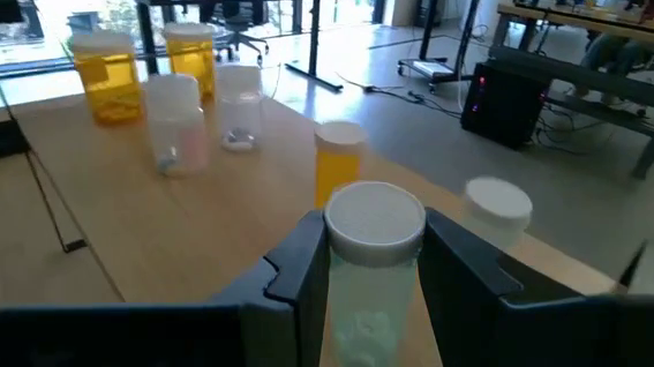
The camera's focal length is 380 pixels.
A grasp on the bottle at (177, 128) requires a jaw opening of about 4 cm.
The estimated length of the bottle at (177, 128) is 6 cm.
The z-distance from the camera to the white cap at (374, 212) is 10 cm.
